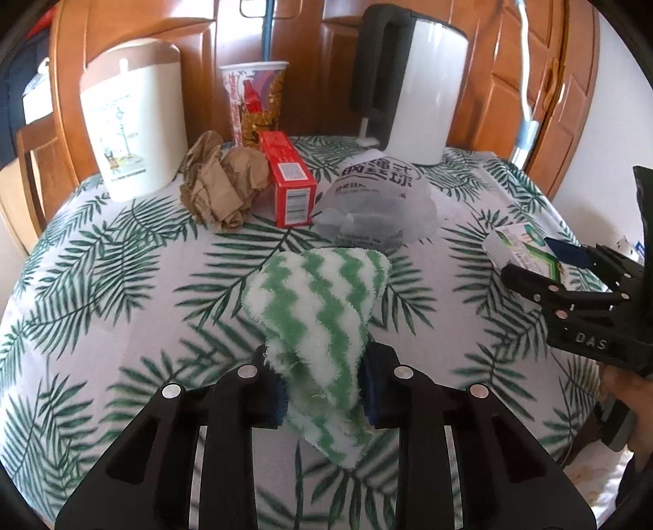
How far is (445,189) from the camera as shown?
28.7cm

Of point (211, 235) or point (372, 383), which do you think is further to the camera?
point (211, 235)

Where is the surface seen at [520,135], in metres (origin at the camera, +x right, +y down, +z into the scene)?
(0.356, -0.236, 0.303)

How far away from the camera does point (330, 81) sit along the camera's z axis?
0.316 metres

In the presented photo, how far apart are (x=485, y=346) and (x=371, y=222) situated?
11.8 centimetres

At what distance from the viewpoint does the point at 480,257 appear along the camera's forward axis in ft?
0.669

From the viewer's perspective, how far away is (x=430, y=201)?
0.158 m

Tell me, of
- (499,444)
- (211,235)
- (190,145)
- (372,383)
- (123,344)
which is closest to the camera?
(499,444)

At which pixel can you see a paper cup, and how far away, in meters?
(255, 102), 0.242 meters

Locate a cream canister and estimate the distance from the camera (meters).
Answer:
(135, 122), 0.166 meters

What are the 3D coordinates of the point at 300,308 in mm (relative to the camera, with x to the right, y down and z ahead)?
(-8, 14, 80)

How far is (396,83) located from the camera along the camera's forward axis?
0.812 ft

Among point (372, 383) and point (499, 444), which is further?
point (372, 383)

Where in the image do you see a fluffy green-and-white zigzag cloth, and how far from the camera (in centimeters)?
(318,302), 8.3 centimeters

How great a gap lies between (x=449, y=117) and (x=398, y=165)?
21.3 cm

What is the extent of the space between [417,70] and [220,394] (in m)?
0.360

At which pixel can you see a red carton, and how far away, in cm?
(290, 179), 18.1 cm

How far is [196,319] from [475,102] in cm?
61.5

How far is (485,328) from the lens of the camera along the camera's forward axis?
15.2 centimetres

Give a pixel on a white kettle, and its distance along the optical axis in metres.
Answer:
[420, 82], 0.239 metres

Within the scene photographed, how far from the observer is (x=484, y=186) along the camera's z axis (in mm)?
319

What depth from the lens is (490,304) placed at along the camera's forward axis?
167 mm

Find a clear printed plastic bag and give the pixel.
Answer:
[376,204]
